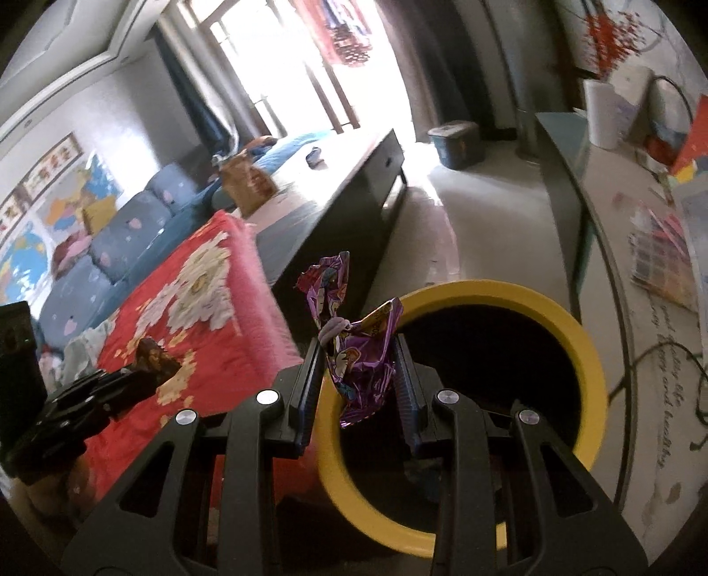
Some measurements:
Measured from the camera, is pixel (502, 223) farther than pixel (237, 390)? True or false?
true
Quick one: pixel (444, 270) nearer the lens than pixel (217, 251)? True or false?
false
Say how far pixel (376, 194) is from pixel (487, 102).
approx. 45.0 inches
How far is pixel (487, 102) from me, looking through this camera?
approx. 53.3 inches
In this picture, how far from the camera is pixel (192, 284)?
approx. 16.7 inches
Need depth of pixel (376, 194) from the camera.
approx. 44.6 inches
